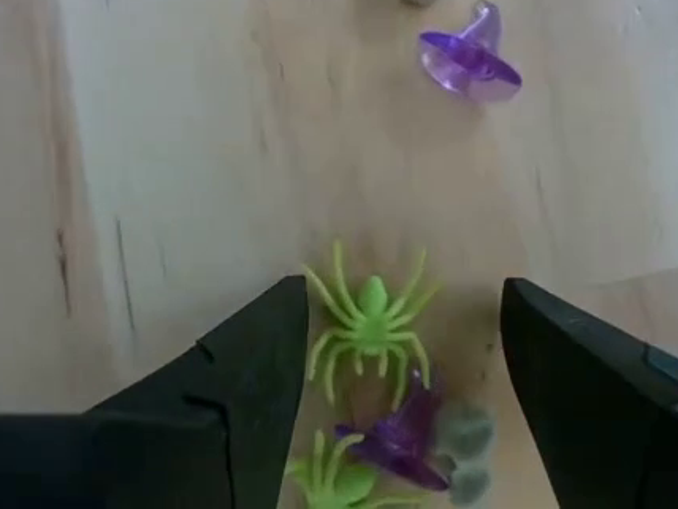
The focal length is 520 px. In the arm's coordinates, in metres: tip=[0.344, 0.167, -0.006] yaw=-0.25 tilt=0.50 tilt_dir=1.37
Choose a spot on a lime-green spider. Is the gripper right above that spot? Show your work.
Lime-green spider: pixel (371, 327)
Going straight down, the gripper lands at: (417, 308)
Gap right in the picture ≈ -0.009 m
Gap up in the picture ≈ -0.003 m
Picture right, in the arm's axes = (cos(yaw), sin(yaw)) = (cos(-0.25), sin(-0.25)) = (0.969, -0.247)
Picture up, in the arm's axes = (-sin(yaw), cos(yaw)) = (0.247, 0.969)
Move = gap right × picture right + gap up × picture up = -0.009 × (0.969, -0.247) + (-0.003) × (0.247, 0.969) = (-0.009, -0.001) m
Goal = tip + move = (0.344, 0.167) + (-0.009, -0.001) = (0.335, 0.166) m
Distance to move = √((-0.009)² + (-0.001)²) = 0.009 m
Lined up (within 0.02 m)? 0.009 < 0.02, so yes
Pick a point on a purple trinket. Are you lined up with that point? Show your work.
Purple trinket: pixel (469, 62)
Going straight down, the gripper lands at: (417, 308)
Gap right in the picture ≈ 0.013 m
Gap up in the picture ≈ 0.055 m
Picture right, in the arm's axes = (cos(yaw), sin(yaw)) = (cos(-0.25), sin(-0.25)) = (0.969, -0.247)
Picture up, in the arm's axes = (-sin(yaw), cos(yaw)) = (0.247, 0.969)
Move = gap right × picture right + gap up × picture up = 0.013 × (0.969, -0.247) + 0.055 × (0.247, 0.969) = (0.026, 0.050) m
Goal = tip + move = (0.344, 0.167) + (0.026, 0.050) = (0.370, 0.217) m
Distance to move = √(0.026² + 0.050²) = 0.056 m
Lined up (within 0.02 m)? 0.056 ≥ 0.02, so no
